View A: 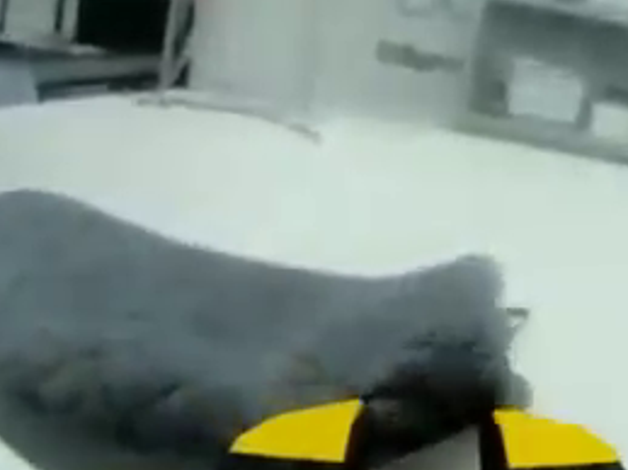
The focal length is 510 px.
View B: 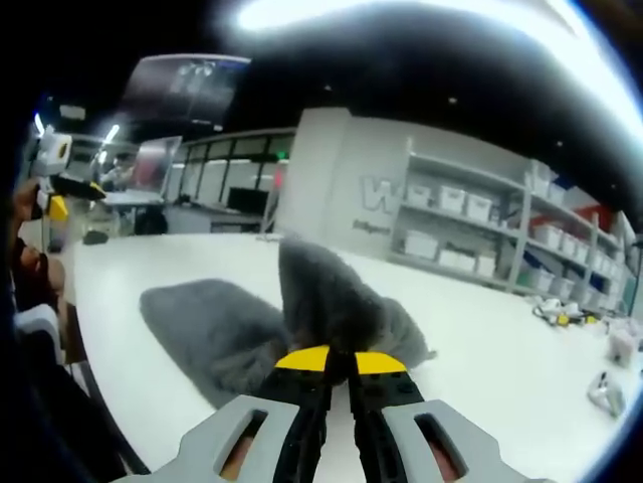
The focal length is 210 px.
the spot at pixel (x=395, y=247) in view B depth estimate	104 inches.
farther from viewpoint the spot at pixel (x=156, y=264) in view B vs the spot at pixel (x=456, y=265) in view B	The spot at pixel (x=456, y=265) in view B.
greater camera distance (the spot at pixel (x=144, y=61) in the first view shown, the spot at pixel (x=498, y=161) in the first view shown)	The spot at pixel (x=144, y=61) in the first view shown.
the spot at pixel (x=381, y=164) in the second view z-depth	108 inches.
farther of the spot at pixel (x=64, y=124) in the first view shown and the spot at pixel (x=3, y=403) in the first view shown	The spot at pixel (x=64, y=124) in the first view shown.
